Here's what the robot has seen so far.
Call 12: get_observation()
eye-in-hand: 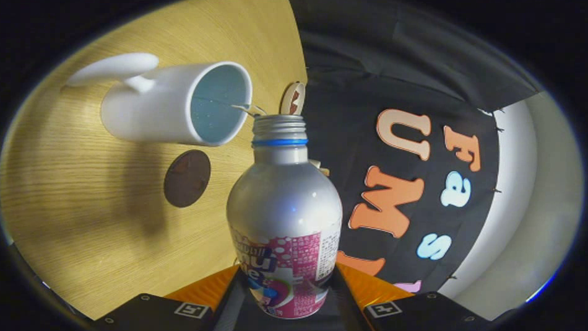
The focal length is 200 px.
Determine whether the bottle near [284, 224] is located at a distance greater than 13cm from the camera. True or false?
false
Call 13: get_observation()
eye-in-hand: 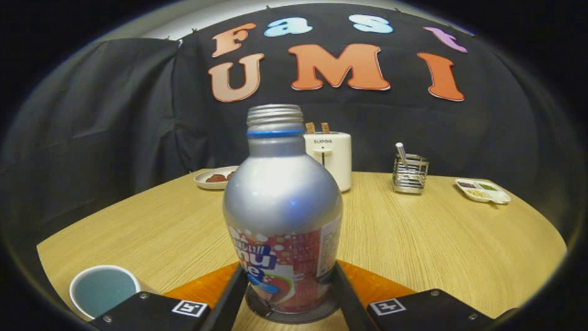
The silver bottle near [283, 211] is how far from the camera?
8.9cm
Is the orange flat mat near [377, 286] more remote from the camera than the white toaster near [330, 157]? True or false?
false
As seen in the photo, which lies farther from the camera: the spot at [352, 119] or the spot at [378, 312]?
the spot at [352, 119]
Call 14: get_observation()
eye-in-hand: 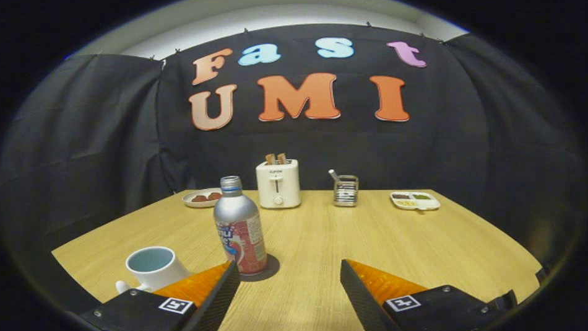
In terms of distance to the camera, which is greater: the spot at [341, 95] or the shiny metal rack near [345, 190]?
the spot at [341, 95]
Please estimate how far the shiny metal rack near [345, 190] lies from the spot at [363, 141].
33.7cm
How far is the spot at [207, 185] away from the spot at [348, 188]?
77.7cm
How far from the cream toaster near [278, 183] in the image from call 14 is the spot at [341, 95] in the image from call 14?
56.9cm
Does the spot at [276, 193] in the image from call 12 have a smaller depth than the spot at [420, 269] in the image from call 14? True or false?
true
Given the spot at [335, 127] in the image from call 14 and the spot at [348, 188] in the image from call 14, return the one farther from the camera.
the spot at [335, 127] in the image from call 14
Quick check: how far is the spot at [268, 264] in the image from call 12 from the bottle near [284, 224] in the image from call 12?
3.1cm
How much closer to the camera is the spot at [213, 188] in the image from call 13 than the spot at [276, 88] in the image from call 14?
36.2cm
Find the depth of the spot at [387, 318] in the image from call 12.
4.9cm
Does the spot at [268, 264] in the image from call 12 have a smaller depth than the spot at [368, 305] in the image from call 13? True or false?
false
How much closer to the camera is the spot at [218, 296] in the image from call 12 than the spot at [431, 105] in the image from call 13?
53.3cm
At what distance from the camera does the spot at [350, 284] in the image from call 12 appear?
9.4cm
